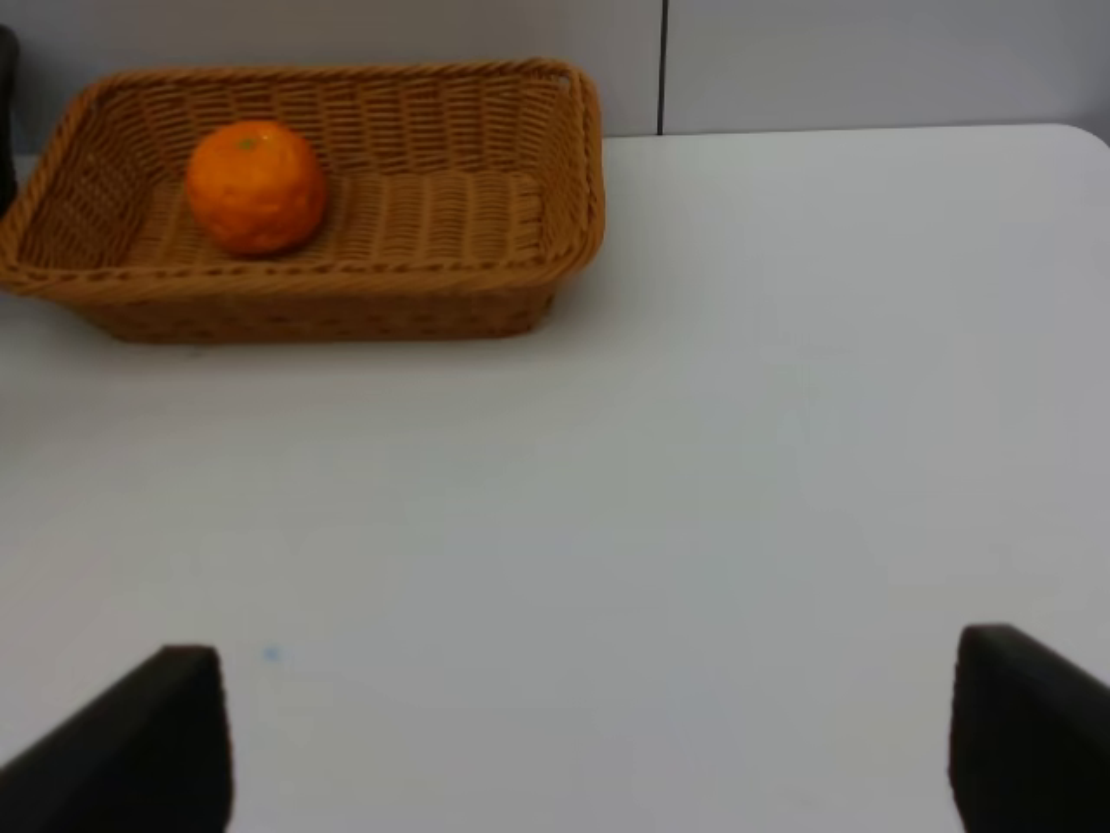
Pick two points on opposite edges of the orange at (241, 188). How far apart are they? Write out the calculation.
Real span ≈ 7.3 cm
Opposite edges: (186, 188), (325, 188)
Span in the image = 325 − 186 = 139 px
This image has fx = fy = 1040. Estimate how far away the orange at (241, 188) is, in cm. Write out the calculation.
Depth = focal length × real span ÷ span in the image = 1040 × 7.3 ÷ 139 = 54.6 cm
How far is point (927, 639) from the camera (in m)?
0.424
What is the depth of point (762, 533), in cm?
46.2
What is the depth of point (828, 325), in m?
0.553
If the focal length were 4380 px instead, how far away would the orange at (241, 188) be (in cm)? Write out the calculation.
Depth = focal length × real span ÷ span in the image = 4380 × 7.3 ÷ 139 = 230.0 cm
